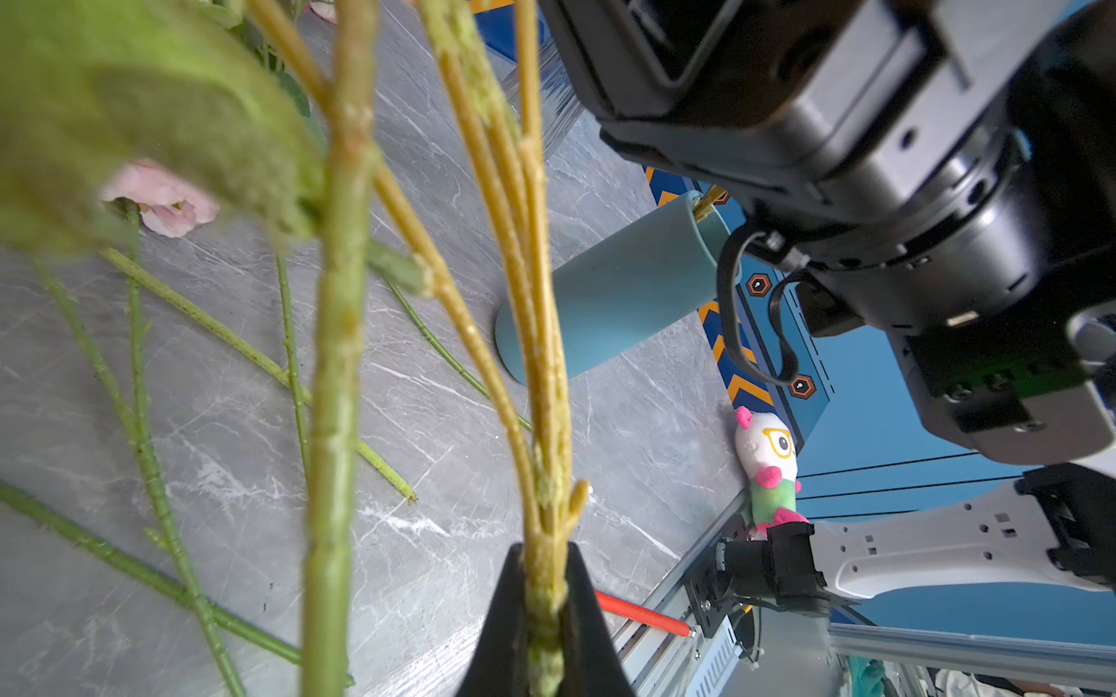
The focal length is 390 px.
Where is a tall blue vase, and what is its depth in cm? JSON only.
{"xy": [641, 279], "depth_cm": 28.5}
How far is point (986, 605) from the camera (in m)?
0.605
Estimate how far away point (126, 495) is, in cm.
19.5
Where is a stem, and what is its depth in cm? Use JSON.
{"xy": [145, 451], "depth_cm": 20.3}
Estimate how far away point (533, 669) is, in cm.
6.3
